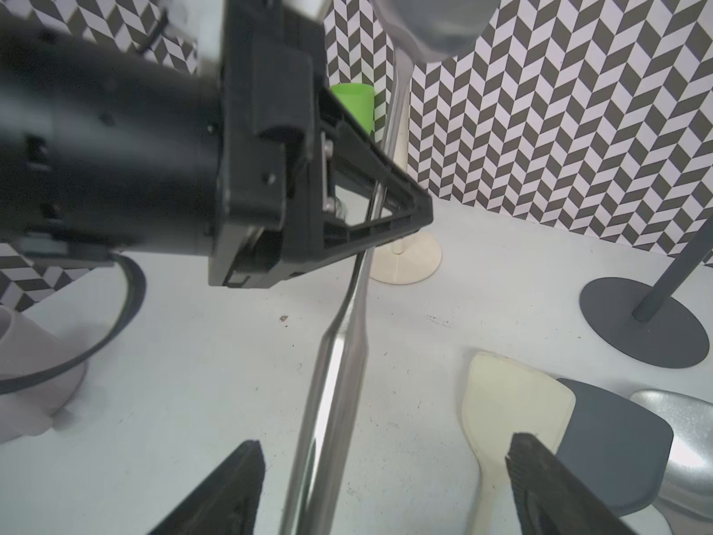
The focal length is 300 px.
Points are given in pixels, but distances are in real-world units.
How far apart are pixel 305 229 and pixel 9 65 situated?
8.4cm

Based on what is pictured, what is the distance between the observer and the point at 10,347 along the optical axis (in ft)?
0.967

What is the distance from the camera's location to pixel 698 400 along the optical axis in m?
0.303

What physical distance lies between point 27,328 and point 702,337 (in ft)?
2.532

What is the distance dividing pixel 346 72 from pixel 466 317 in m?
0.463

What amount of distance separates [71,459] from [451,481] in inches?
14.04

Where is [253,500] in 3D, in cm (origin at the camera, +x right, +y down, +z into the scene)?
(-2.9, 6.2, 8.3)

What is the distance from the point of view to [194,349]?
367 millimetres

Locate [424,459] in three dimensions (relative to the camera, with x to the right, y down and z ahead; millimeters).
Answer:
(64, 167, 274)

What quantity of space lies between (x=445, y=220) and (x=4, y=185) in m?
0.542

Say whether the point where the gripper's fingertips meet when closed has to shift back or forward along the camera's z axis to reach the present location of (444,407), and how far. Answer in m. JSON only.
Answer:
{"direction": "forward", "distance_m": 0.216}

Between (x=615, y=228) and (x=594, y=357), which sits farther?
(x=615, y=228)

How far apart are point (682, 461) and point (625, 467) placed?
7.8cm

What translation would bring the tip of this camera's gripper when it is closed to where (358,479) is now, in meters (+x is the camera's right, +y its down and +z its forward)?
(-0.004, 0.123, 0.169)

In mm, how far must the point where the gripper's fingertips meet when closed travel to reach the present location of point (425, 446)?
224

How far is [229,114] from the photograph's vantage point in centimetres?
8.5

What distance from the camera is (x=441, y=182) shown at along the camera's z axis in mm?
587

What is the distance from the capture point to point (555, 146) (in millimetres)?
465

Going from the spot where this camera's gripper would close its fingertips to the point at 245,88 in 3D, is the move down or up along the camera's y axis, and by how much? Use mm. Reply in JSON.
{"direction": "up", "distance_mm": 102}

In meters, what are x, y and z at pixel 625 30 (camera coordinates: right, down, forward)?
(0.326, -0.268, 0.367)

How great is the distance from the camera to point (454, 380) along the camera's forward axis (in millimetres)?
329

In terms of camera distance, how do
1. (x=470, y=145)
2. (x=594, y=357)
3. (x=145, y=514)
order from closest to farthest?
(x=145, y=514), (x=594, y=357), (x=470, y=145)

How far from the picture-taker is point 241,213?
8.3cm

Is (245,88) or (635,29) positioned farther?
(635,29)

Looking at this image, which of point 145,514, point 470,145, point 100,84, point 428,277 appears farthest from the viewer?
point 470,145

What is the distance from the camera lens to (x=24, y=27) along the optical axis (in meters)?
0.080

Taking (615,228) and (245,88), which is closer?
(245,88)
